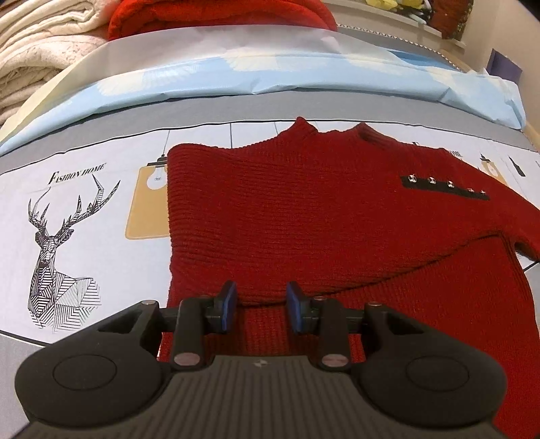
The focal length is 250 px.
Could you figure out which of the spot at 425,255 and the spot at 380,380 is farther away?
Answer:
The spot at 425,255.
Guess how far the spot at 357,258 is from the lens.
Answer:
Around 21.5cm.
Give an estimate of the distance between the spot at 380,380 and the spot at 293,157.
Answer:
Around 27.4cm.
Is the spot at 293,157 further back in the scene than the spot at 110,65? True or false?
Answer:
False.
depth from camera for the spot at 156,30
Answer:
Around 40.3cm.
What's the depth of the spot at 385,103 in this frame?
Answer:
Around 43.4cm.
